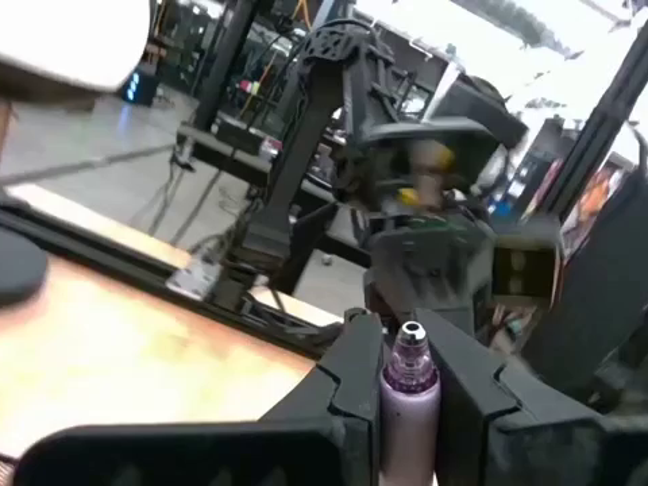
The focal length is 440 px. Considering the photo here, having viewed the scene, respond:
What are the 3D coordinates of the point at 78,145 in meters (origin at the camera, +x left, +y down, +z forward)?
(2.126, -0.852, 3.930)

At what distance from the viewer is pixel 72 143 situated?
3.896m

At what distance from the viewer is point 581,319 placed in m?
3.115

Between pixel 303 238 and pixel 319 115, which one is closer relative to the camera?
pixel 319 115

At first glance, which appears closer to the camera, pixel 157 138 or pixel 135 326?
pixel 135 326

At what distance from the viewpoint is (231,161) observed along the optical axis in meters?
1.126

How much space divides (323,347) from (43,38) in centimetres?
49.5

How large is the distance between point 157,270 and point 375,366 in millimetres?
646

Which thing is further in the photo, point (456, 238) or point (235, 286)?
point (235, 286)

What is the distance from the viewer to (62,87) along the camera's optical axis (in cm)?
40.9

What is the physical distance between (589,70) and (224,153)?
3911 millimetres

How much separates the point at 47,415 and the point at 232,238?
292mm

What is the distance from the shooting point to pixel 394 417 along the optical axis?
0.077 metres

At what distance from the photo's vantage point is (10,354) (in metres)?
0.433

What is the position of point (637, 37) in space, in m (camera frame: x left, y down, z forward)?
(-0.397, -0.261, 0.525)

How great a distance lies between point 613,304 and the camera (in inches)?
113.33

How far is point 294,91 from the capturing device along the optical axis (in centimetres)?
54.7

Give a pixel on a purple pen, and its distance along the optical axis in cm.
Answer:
(409, 393), 7.7 cm
